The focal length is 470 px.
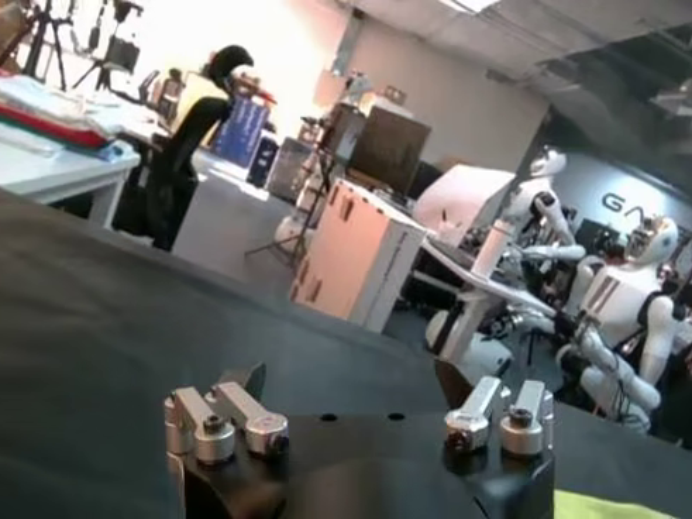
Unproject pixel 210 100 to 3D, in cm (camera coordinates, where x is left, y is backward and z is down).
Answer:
(48.2, -163.3, -56.3)

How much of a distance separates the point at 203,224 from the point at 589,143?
18.446 feet

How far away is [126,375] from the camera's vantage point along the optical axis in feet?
1.072

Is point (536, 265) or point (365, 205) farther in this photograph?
point (536, 265)

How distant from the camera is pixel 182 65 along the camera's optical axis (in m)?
6.786

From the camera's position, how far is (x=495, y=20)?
5949 mm

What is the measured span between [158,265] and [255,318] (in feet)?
0.415

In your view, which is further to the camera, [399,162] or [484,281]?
[399,162]

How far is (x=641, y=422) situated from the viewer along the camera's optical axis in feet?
6.742

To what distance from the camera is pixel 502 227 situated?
147.2 cm

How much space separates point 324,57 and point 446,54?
1724 mm

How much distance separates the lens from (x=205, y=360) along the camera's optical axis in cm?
38.8

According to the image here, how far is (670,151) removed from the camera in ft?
21.340

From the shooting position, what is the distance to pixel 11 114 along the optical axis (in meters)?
0.773

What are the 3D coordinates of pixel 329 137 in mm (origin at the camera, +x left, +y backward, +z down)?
(121, -3270, -859)

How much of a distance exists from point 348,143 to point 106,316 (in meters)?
2.885

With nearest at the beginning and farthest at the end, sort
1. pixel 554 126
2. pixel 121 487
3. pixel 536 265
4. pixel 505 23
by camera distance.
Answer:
pixel 121 487, pixel 536 265, pixel 505 23, pixel 554 126
